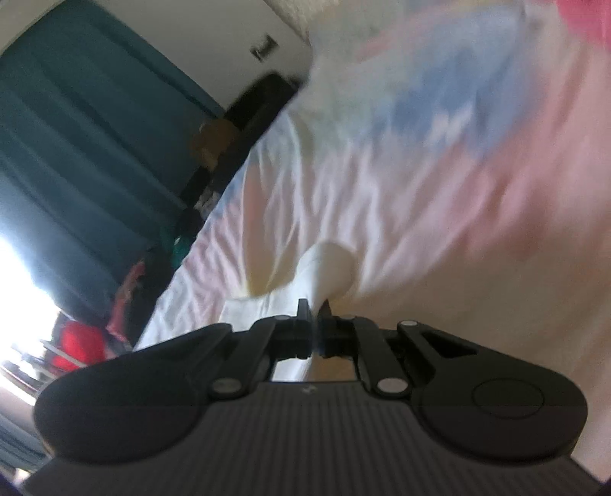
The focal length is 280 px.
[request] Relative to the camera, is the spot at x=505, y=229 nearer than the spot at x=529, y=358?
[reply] No.
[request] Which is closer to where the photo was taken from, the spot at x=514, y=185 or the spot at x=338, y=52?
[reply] The spot at x=514, y=185.
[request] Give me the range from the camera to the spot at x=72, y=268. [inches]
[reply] Approx. 43.7 in.
